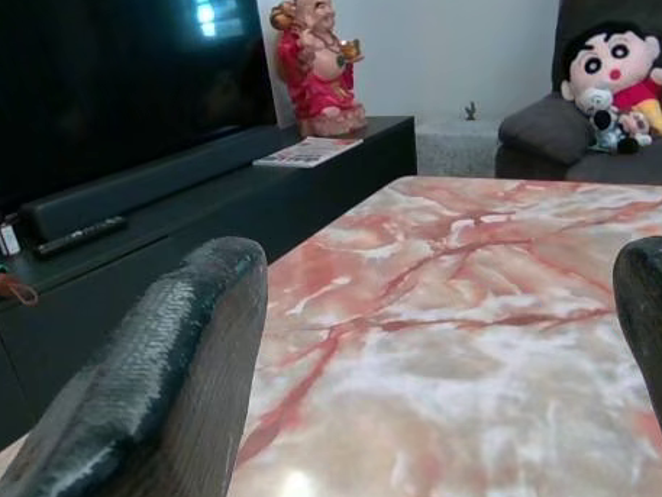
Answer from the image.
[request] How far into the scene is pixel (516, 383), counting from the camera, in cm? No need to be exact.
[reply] 35
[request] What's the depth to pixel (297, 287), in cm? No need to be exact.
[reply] 52
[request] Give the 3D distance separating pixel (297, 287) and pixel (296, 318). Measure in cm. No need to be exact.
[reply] 6
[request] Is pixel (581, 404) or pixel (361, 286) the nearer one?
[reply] pixel (581, 404)
